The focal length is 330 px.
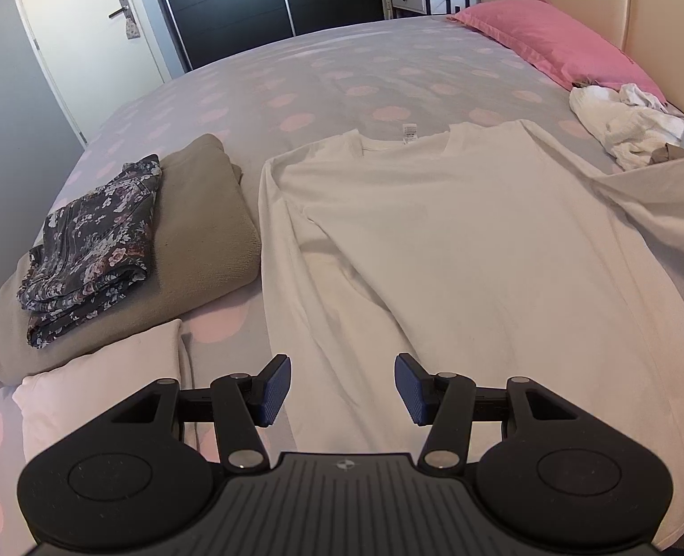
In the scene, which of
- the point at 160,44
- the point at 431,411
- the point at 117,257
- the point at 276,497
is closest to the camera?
the point at 276,497

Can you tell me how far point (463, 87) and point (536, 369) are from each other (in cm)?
64.2

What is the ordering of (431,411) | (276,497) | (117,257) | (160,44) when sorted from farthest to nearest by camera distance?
(160,44)
(117,257)
(431,411)
(276,497)

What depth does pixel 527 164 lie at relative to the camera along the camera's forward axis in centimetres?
43.6

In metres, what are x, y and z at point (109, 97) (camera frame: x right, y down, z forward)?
(-1.633, -1.271, 1.668)

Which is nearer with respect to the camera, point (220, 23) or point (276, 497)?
point (276, 497)

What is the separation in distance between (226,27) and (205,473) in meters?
2.50

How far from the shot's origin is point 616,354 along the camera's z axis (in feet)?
0.79

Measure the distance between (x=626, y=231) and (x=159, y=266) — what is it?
59.0 centimetres

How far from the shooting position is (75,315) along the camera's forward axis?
290 millimetres

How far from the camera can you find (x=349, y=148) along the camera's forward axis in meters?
0.49

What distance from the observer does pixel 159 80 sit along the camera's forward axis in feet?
5.74

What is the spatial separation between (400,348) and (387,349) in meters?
0.01

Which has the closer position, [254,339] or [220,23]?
[254,339]

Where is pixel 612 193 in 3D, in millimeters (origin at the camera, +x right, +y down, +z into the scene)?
(406, -129, 368)

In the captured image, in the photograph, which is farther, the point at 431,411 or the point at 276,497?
the point at 431,411

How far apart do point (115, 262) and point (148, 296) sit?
54 mm

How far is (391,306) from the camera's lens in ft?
1.04

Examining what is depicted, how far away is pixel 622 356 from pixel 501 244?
18.8 cm

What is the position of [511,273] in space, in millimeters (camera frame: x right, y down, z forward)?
(181, -5, 323)

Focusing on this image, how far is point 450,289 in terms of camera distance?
0.32m

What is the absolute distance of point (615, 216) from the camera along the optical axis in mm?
351

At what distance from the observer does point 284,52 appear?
1.01 meters
